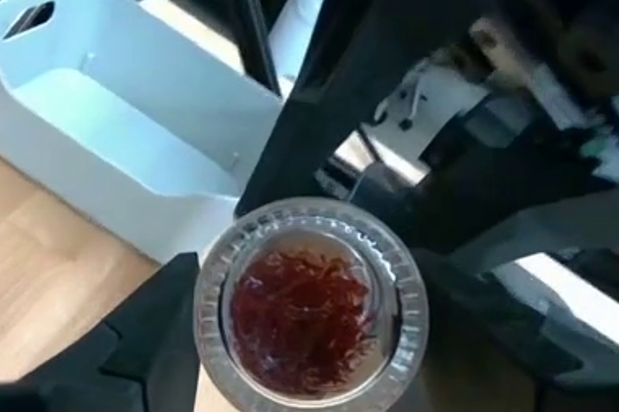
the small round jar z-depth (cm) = 9
